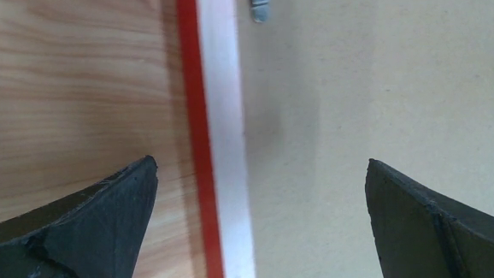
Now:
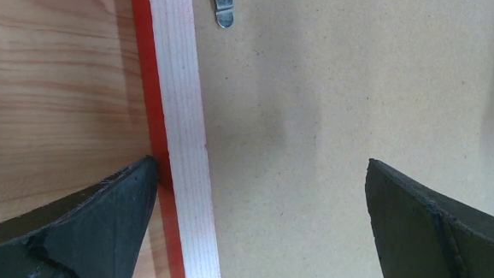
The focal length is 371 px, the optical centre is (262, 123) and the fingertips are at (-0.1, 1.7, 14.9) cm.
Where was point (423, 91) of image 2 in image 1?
[439, 84]
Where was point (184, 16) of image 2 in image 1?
[226, 11]
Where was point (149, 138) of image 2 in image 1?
[187, 127]
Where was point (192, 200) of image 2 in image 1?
[230, 185]
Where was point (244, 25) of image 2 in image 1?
[278, 19]
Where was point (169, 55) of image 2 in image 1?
[213, 48]
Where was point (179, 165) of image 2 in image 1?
[219, 151]
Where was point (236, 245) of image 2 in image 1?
[266, 229]
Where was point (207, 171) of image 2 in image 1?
[244, 157]
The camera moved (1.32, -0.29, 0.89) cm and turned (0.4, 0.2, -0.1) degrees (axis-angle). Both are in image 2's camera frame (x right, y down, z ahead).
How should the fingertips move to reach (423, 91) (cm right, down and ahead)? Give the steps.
In image 1: (439, 84)
Lens distortion: small, but the shift is too small to rely on once the turn is undone
Depth by eye ≈ 23.7 cm
Right of the camera = (x - centre x) * depth / focal length = (423 - 262) * 23.7 / 371 = 10.3 cm
Down from the camera = (y - centre y) * depth / focal length = (91 - 123) * 23.7 / 371 = -2.0 cm
Offset = (right, down, depth) - fingertips = (10.3, -2.0, 23.7) - (-0.1, 1.7, 14.9) = (10.4, -3.7, 8.8) cm
Between the fingers? no
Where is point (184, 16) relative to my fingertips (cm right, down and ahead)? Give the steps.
In image 1: (226, 11)
Lens distortion: small
With the camera's turn undone = (226, 11) rotated by (-0.4, -0.2, 0.1) degrees = (225, 14)
Shift in x = 225 - 184 = 41 px
Pixels from centre = 225 - 262 = -37 px
Depth = (focal length * move right - pixels from centre * move ahead) / shift = (371 * 1.32 - (-37) * 0.89) / 41 = (489.72 - (-32.93)) / 41 = 522.65 / 41 = 12.7 cm
Right of the camera = (x - centre x) * depth / focal length = (184 - 262) * 12.7 / 371 = -2.7 cm
Down from the camera = (y - centre y) * depth / focal length = (16 - 123) * 12.7 / 371 = -3.7 cm
Offset = (right, down, depth) - fingertips = (-2.7, -3.7, 12.7) - (-0.1, 1.7, 14.9) = (-2.6, -5.4, -2.2) cm
Between the fingers? no
